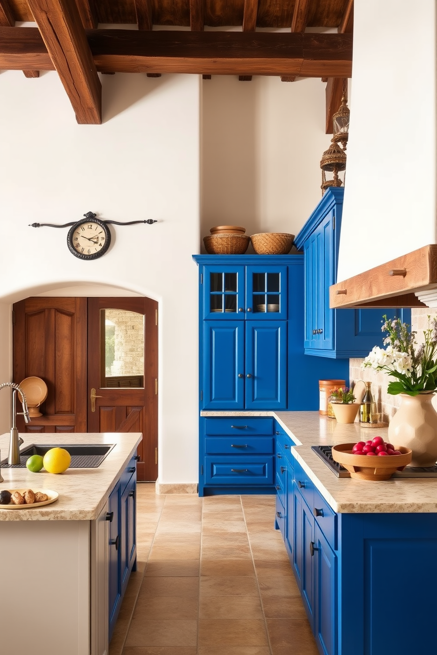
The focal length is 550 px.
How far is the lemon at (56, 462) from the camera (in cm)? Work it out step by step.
Opposite edges: (42, 460), (70, 460)
True size ≈ 13.1 cm
Size in pixels = 70 - 42 = 28 px
Distance = focal length * true size / size in pixels = 550 * 13.1 / 28 = 257.3 cm
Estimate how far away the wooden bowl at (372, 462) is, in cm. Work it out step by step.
Opposite edges: (332, 455), (411, 460)
True size ≈ 31.9 cm
Size in pixels = sqrt((411 - 332)^2 + (460 - 455)^2) = 79 px
Distance = focal length * true size / size in pixels = 550 * 31.9 / 79 = 222.1 cm
